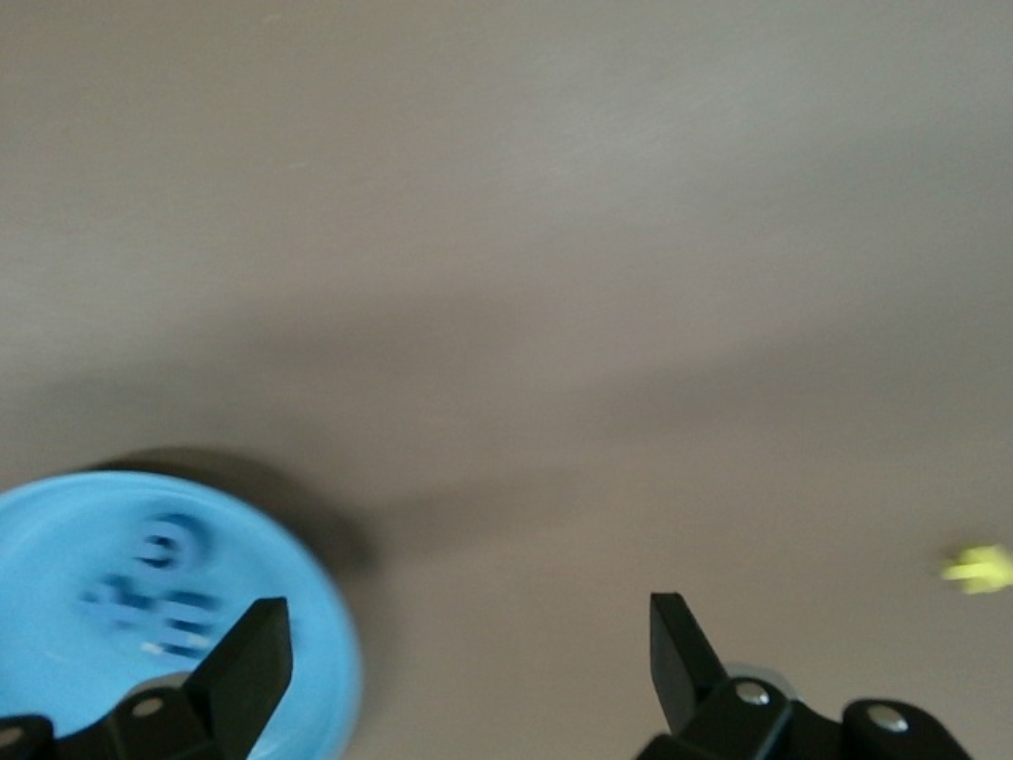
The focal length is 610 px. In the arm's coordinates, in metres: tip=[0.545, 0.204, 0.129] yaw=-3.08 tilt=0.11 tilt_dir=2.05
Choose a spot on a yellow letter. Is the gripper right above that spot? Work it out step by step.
Yellow letter: at (978, 569)
Going straight down, the gripper lands at: (471, 445)
Offset right in the picture ~ 0.271 m
Offset up in the picture ~ -0.078 m
Picture right, in the arm's axes = (cos(yaw), sin(yaw)) = (cos(-3.08), sin(-3.08)) = (-0.998, -0.062)
Picture up, in the arm's axes = (-sin(yaw), cos(yaw)) = (0.062, -0.998)
Move = offset right * picture right + offset up * picture up = 0.271 * (-0.998, -0.062) + (-0.078) * (0.062, -0.998) = (-0.275, 0.061) m
Target = tip + move = (0.545, 0.204) + (-0.275, 0.061) = (0.270, 0.265) m
Distance to move = sqrt((-0.275)**2 + 0.061**2) = 0.282 m
Lined up (within 0.02 m)? 0.282 >= 0.02, so no
